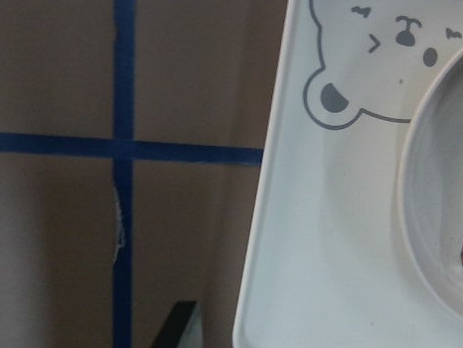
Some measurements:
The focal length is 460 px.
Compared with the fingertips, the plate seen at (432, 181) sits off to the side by 7 centimetres to the right.
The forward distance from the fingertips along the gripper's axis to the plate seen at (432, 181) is 12 centimetres.
